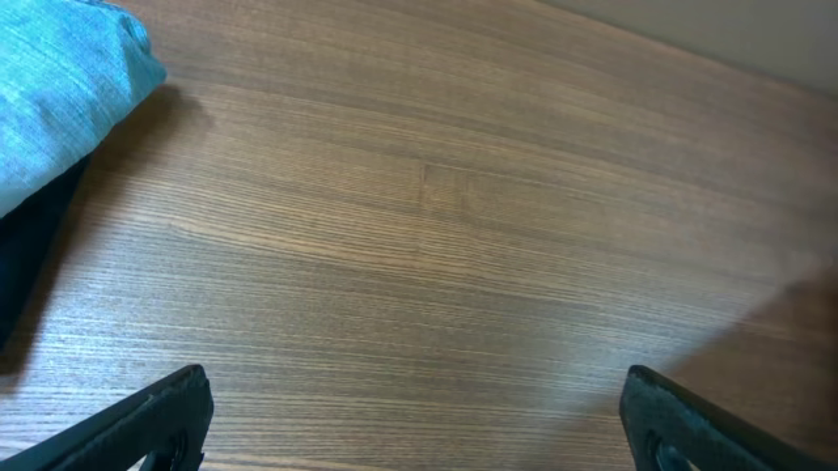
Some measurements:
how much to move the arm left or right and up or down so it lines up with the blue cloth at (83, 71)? 18.7 cm left, 5.2 cm up.
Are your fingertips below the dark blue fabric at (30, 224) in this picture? Yes.
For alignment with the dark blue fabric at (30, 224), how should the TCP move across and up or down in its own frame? 21.1 cm left, 2.2 cm down.
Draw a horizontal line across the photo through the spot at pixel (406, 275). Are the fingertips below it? Yes.
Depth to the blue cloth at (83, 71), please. 23.3 cm.
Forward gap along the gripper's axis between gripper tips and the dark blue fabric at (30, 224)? 13.6 cm.
